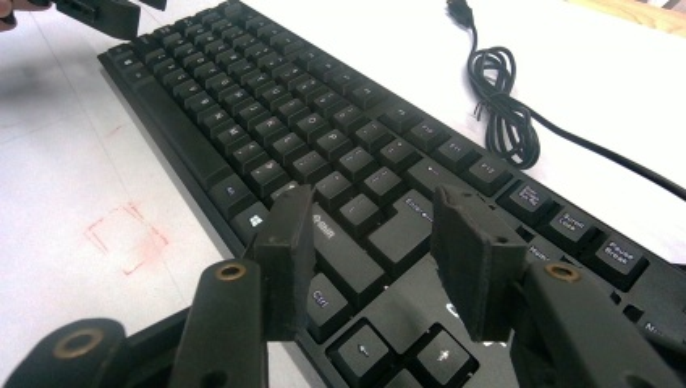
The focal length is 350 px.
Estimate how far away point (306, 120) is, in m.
0.197
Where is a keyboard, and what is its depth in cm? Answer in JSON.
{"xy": [267, 120], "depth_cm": 20.0}
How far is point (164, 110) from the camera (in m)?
0.217
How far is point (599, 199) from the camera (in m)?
0.180
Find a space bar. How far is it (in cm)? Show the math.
Location: (203, 160)
Opposite edges: (169, 141), (193, 123)
Apparent size = √((193 − 169)² + (141 − 123)²) = 30 px
True size ≈ 1.7 cm
Depth = focal length × true size ÷ apparent size = 350 × 1.7 ÷ 30 = 19.8 cm
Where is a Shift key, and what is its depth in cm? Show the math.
Location: (351, 269)
Opposite edges: (324, 270), (354, 241)
Apparent size = √((354 − 324)² + (270 − 241)²) = 42 px
True size ≈ 1.7 cm
Depth = focal length × true size ÷ apparent size = 350 × 1.7 ÷ 42 = 14.2 cm
